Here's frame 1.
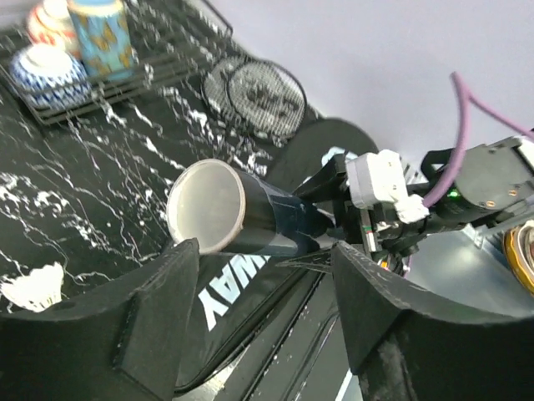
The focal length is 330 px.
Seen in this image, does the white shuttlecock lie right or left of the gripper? left
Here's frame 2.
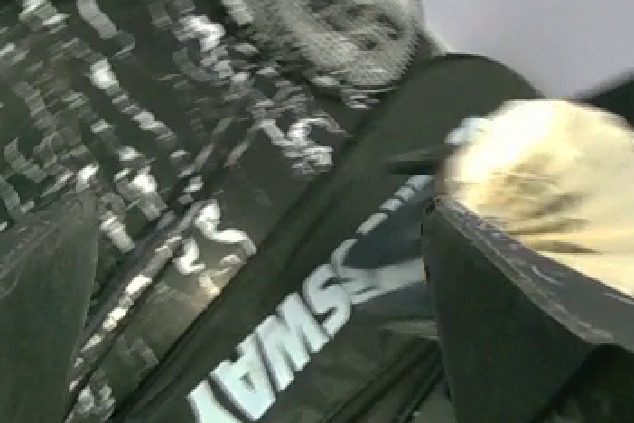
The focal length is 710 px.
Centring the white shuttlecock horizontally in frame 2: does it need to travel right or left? left
